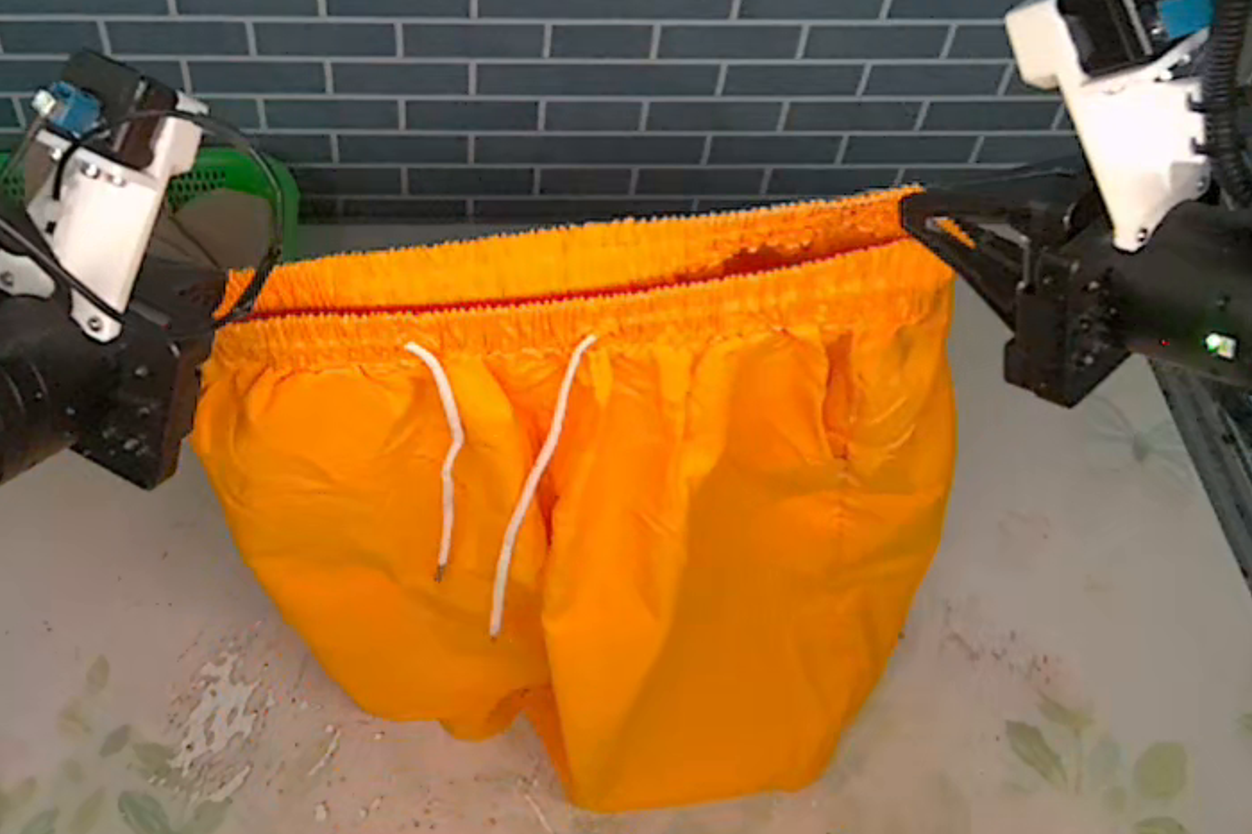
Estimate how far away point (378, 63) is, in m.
1.142
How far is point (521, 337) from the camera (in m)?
0.571
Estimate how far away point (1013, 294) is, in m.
0.514
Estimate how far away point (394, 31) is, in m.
1.124
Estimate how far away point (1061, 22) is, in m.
0.441
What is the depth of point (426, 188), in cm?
126.0
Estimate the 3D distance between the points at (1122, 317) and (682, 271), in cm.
18.4
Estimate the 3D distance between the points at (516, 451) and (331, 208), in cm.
72.5
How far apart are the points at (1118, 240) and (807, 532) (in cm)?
35.6
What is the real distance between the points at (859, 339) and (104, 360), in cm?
31.8
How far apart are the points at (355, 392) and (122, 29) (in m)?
0.643
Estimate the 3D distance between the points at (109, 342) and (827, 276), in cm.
29.1
